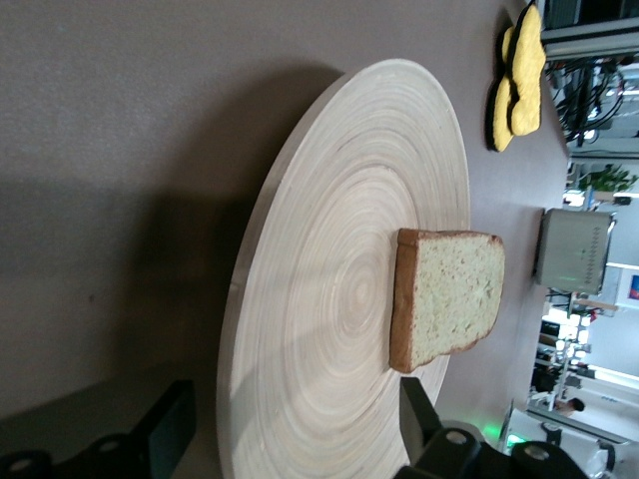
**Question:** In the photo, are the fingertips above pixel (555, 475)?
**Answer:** yes

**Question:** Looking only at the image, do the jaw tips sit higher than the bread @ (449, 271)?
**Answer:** no

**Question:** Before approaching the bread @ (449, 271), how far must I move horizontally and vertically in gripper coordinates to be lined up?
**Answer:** 118 mm to the right, then 24 mm up

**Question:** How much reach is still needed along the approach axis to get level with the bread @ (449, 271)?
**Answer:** 167 mm

